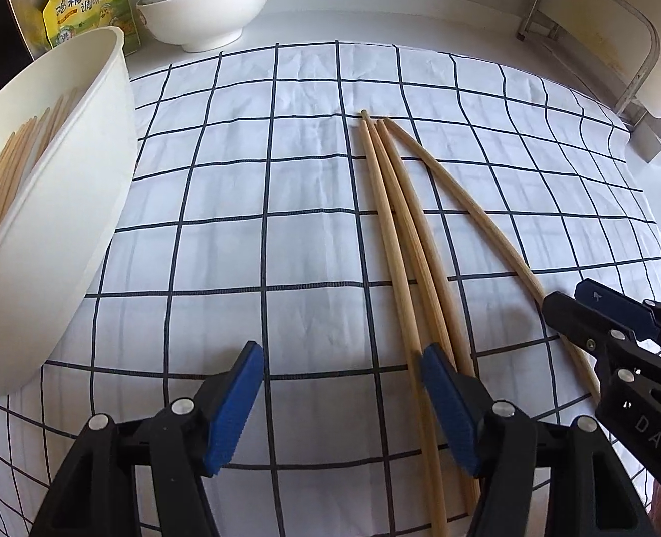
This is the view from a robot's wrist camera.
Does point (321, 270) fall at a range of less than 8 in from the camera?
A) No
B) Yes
B) Yes
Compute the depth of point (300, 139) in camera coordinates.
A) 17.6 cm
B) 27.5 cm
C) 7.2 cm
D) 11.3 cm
A) 17.6 cm
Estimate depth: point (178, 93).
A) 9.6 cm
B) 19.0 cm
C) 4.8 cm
B) 19.0 cm
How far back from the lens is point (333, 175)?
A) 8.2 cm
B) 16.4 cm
B) 16.4 cm
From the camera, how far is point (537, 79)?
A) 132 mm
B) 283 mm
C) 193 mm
C) 193 mm
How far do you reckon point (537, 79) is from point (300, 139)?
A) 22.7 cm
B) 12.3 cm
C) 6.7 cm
A) 22.7 cm
